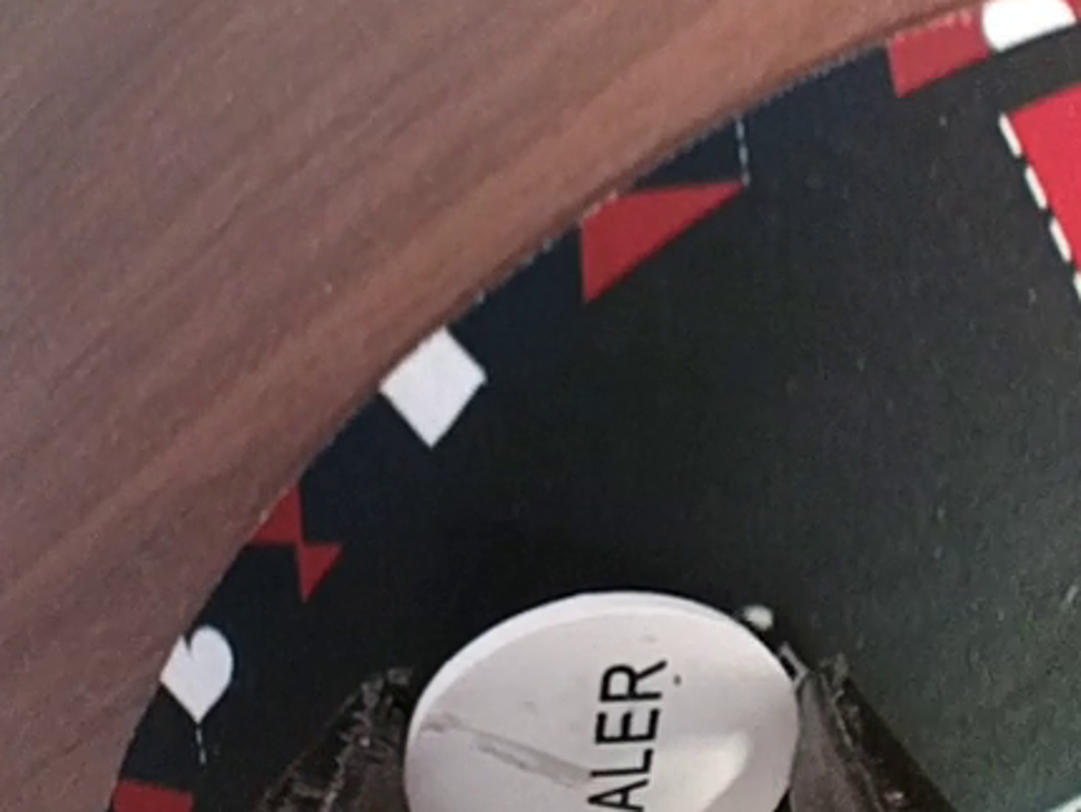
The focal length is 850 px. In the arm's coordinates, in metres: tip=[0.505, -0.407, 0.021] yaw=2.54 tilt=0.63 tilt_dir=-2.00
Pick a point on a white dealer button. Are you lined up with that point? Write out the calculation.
White dealer button: pixel (609, 725)
Where the gripper would land, going straight down: (605, 716)
Error right in the image ~ 0.002 m
Error up in the image ~ 0.002 m
Image right, in the arm's axes = (cos(yaw), sin(yaw)) = (cos(2.54), sin(2.54)) = (-0.824, 0.566)
Image up, in the arm's axes = (-sin(yaw), cos(yaw)) = (-0.566, -0.824)
Move = error right * image right + error up * image up = 0.002 * (-0.824, 0.566) + 0.002 * (-0.566, -0.824) = (-0.003, -0.001) m
Target = tip + move = (0.505, -0.407) + (-0.003, -0.001) = (0.502, -0.408) m
Distance to move = sqrt((-0.003)**2 + (-0.001)**2) = 0.003 m
Lined up (within 0.02 m)? 0.003 < 0.02, so yes
